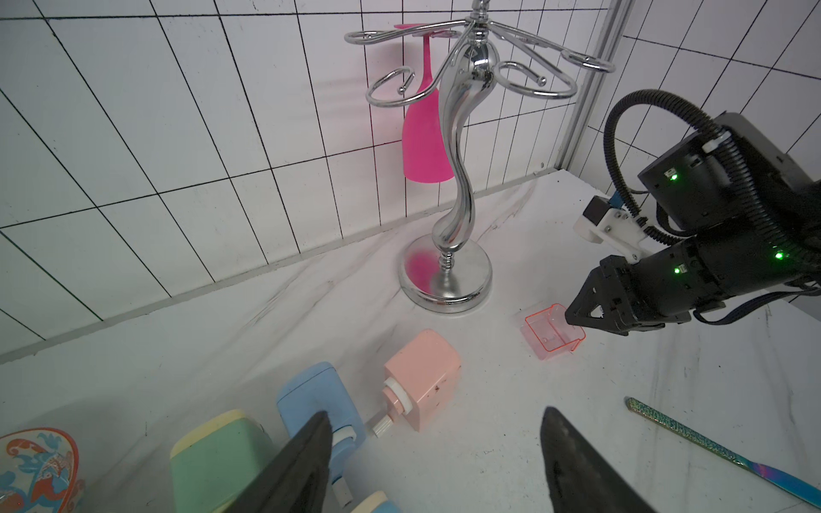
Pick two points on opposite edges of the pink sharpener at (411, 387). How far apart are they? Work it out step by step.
True size ≈ 11.1 cm
Endpoints: (373, 429), (451, 346)
Size in pixels = √((451 − 373)² + (429 − 346)²) = 114 px
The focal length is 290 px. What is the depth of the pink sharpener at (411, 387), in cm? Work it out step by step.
Distance = focal length × true size / size in pixels = 290 × 11.1 / 114 = 28.2 cm
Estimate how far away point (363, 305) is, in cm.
40.6
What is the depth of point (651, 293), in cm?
26.7
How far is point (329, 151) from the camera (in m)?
0.423
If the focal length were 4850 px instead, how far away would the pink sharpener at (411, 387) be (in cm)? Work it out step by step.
Distance = focal length × true size / size in pixels = 4850 × 11.1 / 114 = 472.2 cm
